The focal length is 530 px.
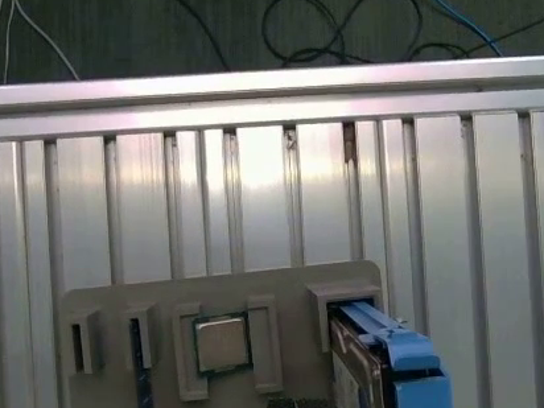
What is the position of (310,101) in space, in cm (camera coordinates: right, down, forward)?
(2.6, -7.0, 36.2)

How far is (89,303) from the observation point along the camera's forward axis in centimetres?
33.3

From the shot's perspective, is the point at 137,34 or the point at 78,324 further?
the point at 137,34

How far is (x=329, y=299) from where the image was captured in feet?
0.993

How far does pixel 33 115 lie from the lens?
352mm

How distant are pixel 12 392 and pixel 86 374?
0.054 meters

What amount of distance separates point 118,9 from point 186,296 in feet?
3.414

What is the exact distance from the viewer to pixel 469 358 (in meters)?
0.349

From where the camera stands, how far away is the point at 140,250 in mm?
346

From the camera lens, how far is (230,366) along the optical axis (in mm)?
327

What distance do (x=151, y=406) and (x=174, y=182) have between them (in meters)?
0.146

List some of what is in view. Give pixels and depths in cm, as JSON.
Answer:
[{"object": "grey fixture plate", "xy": [239, 296], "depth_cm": 33.6}, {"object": "processor", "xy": [222, 343], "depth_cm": 32.6}, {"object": "disk", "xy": [369, 363], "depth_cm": 20.8}, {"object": "slatted table", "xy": [1, 270], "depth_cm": 34.3}]

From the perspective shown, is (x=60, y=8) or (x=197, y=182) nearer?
(x=197, y=182)

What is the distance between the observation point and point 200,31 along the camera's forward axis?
120.1 centimetres

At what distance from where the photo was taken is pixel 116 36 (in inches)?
47.00

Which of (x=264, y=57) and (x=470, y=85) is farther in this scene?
(x=264, y=57)

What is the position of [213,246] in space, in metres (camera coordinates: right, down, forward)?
(-0.039, 0.028, 0.347)

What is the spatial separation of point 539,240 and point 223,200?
21.5cm
